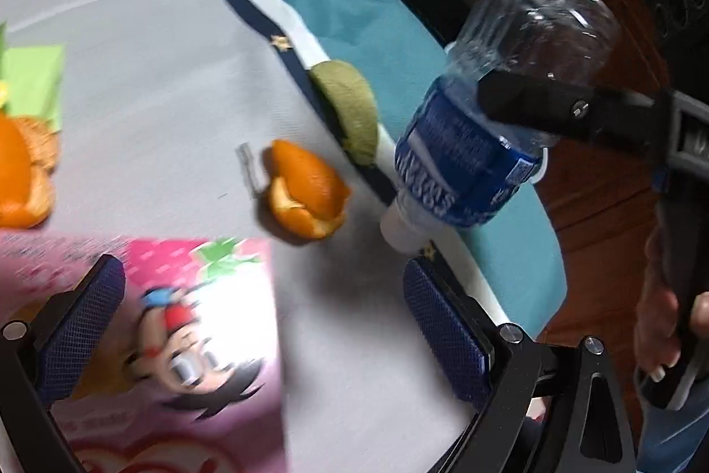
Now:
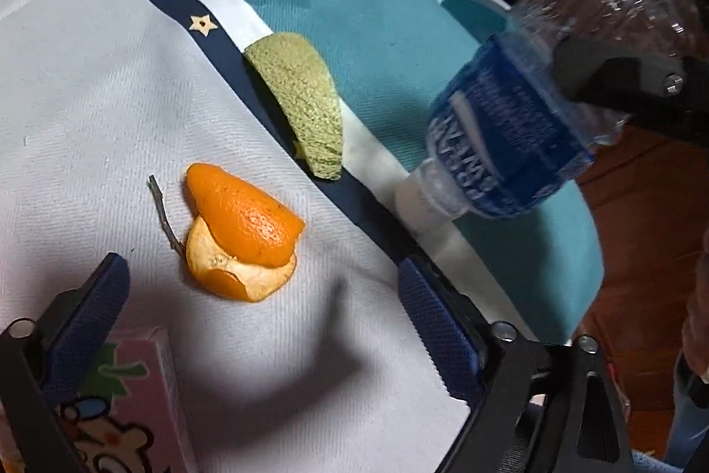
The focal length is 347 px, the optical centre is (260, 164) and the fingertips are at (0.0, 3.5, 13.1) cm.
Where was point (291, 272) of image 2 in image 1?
[341, 223]
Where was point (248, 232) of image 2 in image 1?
[314, 189]
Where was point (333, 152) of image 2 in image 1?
[371, 148]
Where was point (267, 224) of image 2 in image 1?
[326, 186]
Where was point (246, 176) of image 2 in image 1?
[314, 153]
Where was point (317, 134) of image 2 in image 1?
[362, 133]
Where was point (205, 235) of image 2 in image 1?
[284, 187]
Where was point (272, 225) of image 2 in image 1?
[330, 187]
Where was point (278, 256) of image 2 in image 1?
[332, 210]
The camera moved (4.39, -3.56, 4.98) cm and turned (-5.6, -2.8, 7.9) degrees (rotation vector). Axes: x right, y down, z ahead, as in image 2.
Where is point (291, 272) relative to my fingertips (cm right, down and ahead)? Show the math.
In image 1: (341, 223)
Lens distortion: small
With the camera's turn undone = (341, 223) rotated by (5.6, 2.8, -7.9) degrees = (363, 176)
Disparity in y = 176 - 272 = -96 px
Pixels from centre = 176 - 164 = 12 px
Depth = (focal length * move down - pixels from centre * move ahead) / disparity = (347 * (-3.56) - 12 * 4.98) / (-96) = (-1235.32 - 59.76) / (-96) = -1295.08 / (-96) = 13.5 cm
Right of the camera ≈ 1.2 cm
Down from the camera ≈ 4.4 cm
From the fingertips = (right, down, depth) - fingertips = (1.2, 4.4, 13.5) - (0.0, 3.5, 13.1) = (1.2, 0.9, 0.4) cm
Between the fingers? yes
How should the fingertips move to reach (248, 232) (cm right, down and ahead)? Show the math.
In image 1: (314, 189)
Lens distortion: small
With the camera's turn undone = (314, 189) rotated by (5.6, 2.8, -7.9) degrees = (332, 146)
Disparity in y = 146 - 232 = -86 px
Pixels from centre = 146 - 164 = -18 px
Depth = (focal length * move down - pixels from centre * move ahead) / disparity = (347 * (-3.56) - (-18) * 4.98) / (-86) = (-1235.32 - (-89.64)) / (-86) = -1145.68 / (-86) = 13.3 cm
Right of the camera = (x - centre x) * depth / focal length = (248 - 260) * 13.3 / 347 = -0.5 cm
Down from the camera = (y - centre y) * depth / focal length = (232 - 164) * 13.3 / 347 = 2.6 cm
From the fingertips = (right, down, depth) - fingertips = (-0.5, 2.6, 13.3) - (0.0, 3.5, 13.1) = (-0.5, -0.9, 0.2) cm
Between the fingers? maybe
